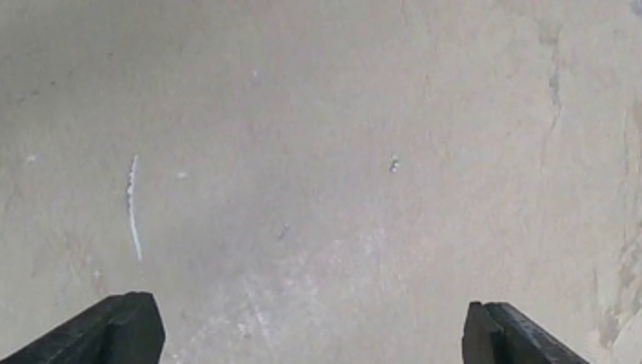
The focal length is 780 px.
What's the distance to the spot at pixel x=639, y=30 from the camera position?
About 388 millimetres.
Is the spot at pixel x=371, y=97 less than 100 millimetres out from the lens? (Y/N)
N.
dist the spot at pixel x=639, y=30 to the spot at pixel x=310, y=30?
About 189 millimetres.
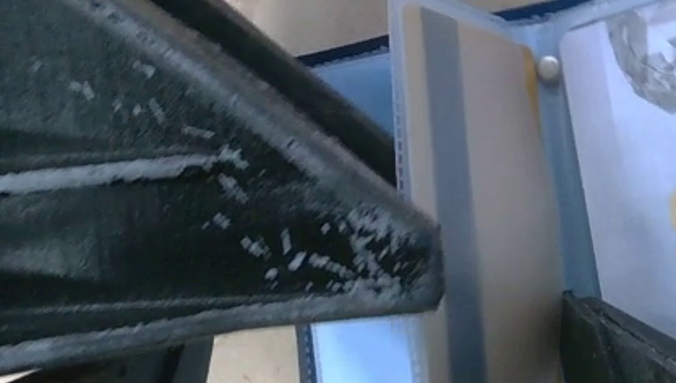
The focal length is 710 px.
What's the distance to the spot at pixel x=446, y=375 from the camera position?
About 114 millimetres.
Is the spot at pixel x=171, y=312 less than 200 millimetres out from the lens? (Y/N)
Y.
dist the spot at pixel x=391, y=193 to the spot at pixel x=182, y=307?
About 32 millimetres.
